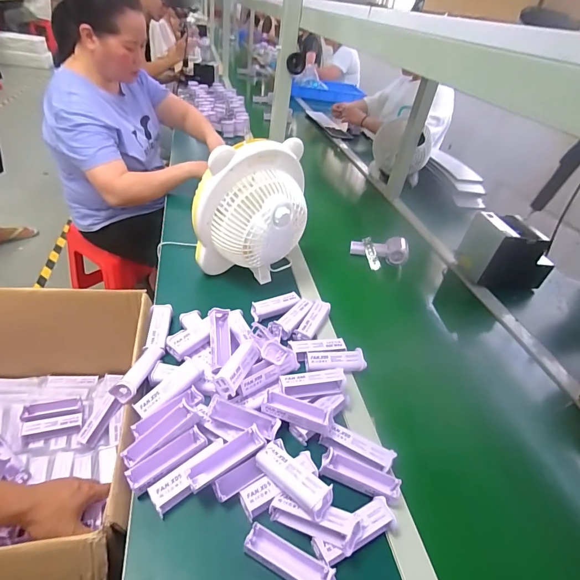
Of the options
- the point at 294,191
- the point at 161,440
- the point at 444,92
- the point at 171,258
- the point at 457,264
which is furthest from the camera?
the point at 444,92

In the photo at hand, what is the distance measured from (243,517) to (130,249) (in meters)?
1.031

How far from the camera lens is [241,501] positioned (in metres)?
0.436

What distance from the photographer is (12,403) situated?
2.382 feet

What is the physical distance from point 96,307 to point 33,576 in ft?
1.415

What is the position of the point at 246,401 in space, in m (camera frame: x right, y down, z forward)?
(-0.065, 0.165, 0.533)

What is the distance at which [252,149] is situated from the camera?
2.119ft

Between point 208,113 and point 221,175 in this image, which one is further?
point 208,113

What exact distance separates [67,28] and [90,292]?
2.487 ft

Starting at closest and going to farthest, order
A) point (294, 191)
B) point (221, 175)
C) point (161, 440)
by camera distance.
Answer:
point (161, 440)
point (221, 175)
point (294, 191)

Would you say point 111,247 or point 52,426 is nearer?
point 52,426

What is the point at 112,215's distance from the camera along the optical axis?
1.192m

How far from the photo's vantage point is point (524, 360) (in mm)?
1134

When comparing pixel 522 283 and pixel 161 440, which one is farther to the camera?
pixel 522 283

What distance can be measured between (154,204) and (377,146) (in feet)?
2.869

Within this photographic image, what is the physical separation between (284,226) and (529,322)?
671mm

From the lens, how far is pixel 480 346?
118.2 cm

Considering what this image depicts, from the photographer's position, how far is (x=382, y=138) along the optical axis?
141.2cm

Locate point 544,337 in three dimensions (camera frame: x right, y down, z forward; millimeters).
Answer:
(617, 115, 875)

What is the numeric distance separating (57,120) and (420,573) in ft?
3.975

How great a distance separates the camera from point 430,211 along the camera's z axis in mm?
1359

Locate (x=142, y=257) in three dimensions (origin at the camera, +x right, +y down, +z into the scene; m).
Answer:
(-0.513, -0.113, 1.253)

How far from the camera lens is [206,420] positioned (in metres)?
0.499
